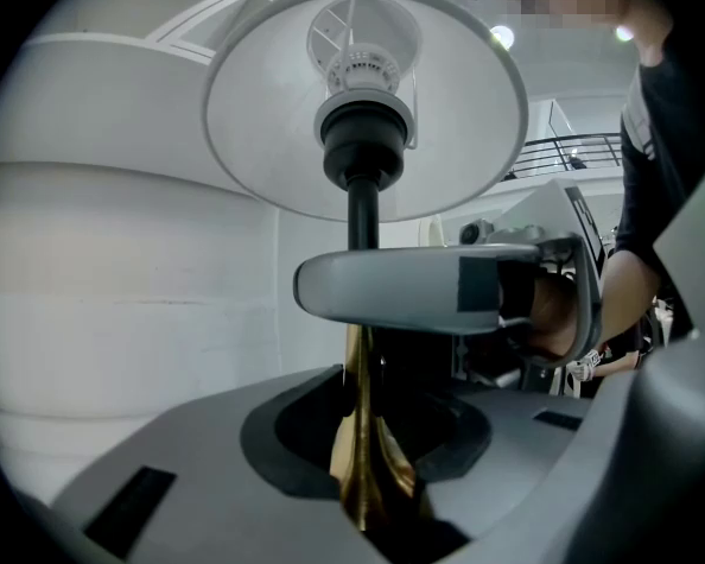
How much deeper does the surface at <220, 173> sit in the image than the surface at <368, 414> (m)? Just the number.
0.164
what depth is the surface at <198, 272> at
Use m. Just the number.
0.261
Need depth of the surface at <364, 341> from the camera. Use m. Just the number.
0.090
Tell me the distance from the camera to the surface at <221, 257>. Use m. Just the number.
0.291
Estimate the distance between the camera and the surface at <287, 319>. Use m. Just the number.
0.366
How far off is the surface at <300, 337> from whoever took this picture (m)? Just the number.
0.372
